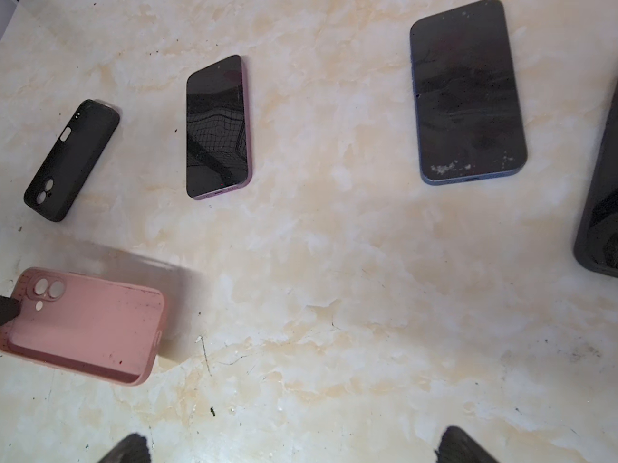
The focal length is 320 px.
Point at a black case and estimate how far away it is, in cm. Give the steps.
Pixel: (66, 167)
Edges: (39, 213), (102, 104)
Apparent span = √((102 − 39)² + (213 − 104)²) = 126 px
Physical span ≈ 15.3 cm
Distance from the camera = focal length × physical span / apparent span = 320 × 15.3 / 126 = 38.9 cm
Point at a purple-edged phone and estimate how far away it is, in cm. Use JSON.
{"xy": [218, 169], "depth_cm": 31.8}
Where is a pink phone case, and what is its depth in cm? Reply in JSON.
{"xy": [88, 323], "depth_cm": 27.7}
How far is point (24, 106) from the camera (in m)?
0.49
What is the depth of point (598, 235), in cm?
20.1
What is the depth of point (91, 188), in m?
0.39
